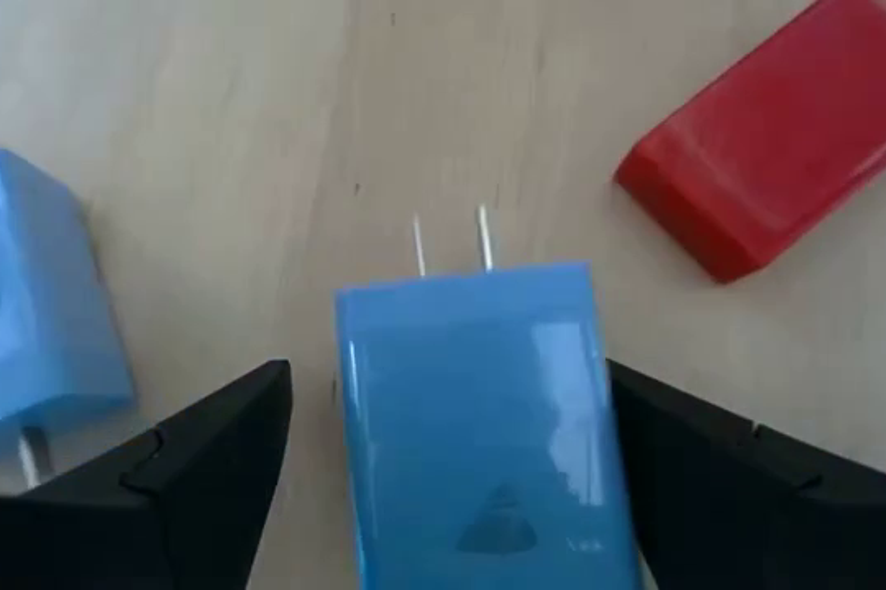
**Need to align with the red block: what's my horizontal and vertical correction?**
right by 2.8 in, up by 2.0 in

